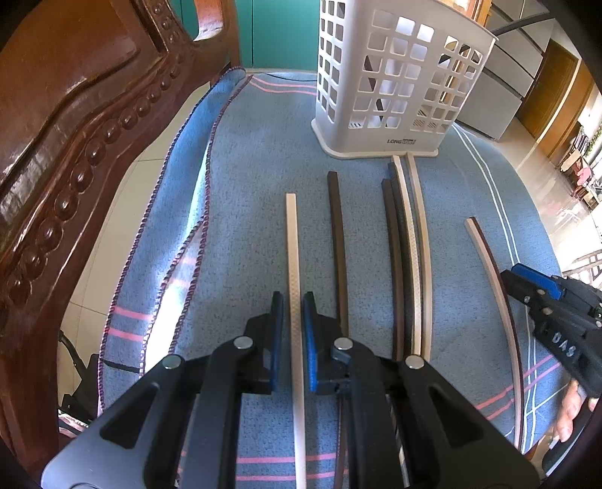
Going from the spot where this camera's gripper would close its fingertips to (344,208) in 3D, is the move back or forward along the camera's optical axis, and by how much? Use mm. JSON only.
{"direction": "forward", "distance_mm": 29}

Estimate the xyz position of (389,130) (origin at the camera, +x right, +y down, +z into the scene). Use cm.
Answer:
(8.5, -9.6, 16.8)

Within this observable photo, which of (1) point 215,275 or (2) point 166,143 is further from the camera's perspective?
(2) point 166,143

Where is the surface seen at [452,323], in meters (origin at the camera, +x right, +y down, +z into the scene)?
(0.108, 0.054, 0.120)

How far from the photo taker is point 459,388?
9.7cm

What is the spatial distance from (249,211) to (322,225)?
0.159 ft

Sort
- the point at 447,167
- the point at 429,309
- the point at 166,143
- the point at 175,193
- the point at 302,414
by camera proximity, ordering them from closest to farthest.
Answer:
the point at 302,414 → the point at 429,309 → the point at 175,193 → the point at 447,167 → the point at 166,143

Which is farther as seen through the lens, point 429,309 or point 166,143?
point 166,143

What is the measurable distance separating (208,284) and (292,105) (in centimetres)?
19.5

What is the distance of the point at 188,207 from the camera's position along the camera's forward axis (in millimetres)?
143

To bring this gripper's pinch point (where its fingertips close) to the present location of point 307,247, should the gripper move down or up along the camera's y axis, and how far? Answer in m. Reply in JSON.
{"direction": "up", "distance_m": 0.032}

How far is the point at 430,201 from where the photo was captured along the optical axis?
0.550 feet

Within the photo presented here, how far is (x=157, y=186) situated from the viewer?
0.461 ft

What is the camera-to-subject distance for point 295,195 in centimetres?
15.9

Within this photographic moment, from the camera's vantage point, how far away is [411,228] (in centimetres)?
15.0

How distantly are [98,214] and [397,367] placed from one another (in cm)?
13.7

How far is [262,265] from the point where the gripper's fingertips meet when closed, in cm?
2.7

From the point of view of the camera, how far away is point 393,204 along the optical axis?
0.527 feet

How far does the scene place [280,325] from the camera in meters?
0.097

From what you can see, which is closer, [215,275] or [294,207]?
[215,275]

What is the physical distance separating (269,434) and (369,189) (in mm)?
178

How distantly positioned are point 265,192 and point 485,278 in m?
0.188

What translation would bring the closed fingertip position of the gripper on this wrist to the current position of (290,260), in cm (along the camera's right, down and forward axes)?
(0.0, -2.5, 0.5)

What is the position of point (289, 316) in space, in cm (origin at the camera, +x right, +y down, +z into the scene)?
(-0.1, 4.0, 12.2)

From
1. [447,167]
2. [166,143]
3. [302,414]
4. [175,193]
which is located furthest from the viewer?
[166,143]

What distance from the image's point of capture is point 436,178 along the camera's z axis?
7.14 inches

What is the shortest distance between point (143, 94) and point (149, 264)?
0.101 metres
